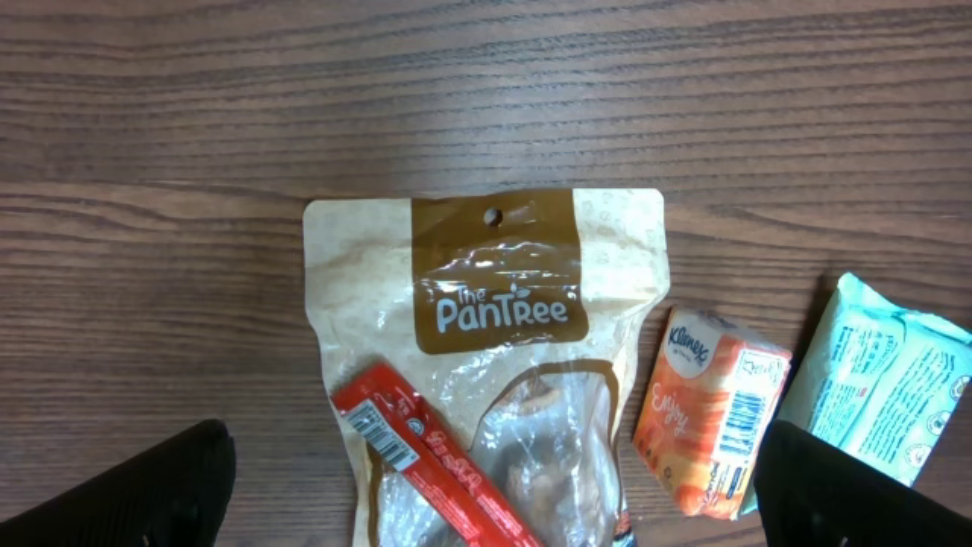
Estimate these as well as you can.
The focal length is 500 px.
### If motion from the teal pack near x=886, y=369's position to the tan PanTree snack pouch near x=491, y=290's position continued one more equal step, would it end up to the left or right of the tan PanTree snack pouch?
Left

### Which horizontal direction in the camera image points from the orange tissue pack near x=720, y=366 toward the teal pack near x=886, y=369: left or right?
Right

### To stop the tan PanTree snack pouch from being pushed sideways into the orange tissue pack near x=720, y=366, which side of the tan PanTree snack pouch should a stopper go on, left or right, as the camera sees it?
Right

